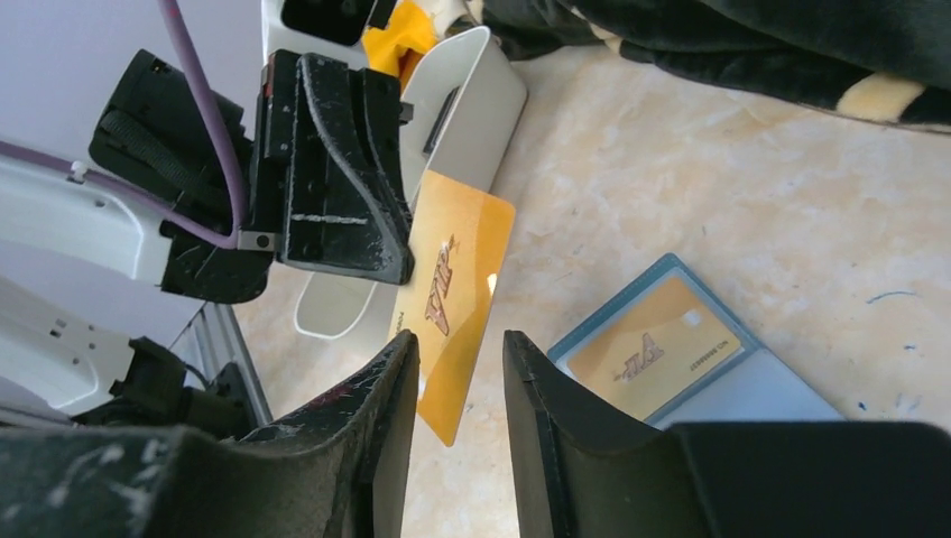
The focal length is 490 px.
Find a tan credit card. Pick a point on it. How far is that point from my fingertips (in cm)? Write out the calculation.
Where the fingertips would meet: at (462, 339), depth: about 14.9 cm
Tan credit card: at (665, 344), depth: about 28.0 cm
Ahead = object depth - fingertip depth = 28.0 - 14.9 = 13.1 cm
Right of the fingertips: about 11.4 cm
Down from the fingertips: about 2.2 cm
Total distance = sqrt(ahead^2 + right^2 + down^2) = sqrt(13.1^2 + 11.4^2 + 2.2^2) = 17.5 cm
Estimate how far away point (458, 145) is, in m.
0.427
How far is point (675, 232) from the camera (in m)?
0.330
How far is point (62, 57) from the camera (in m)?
0.568
